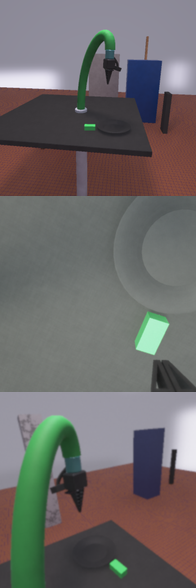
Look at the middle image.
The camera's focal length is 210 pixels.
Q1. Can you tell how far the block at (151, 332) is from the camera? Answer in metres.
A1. Depth: 0.337 m.

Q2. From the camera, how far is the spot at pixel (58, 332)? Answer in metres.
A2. Around 0.379 m.

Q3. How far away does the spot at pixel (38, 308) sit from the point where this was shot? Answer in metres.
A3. Approximately 0.365 m.

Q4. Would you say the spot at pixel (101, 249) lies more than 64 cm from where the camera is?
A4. No.

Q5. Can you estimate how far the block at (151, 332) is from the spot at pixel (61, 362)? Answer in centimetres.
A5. About 17.9 cm apart.

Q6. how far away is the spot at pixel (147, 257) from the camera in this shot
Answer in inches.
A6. Estimated at 12.5 in.

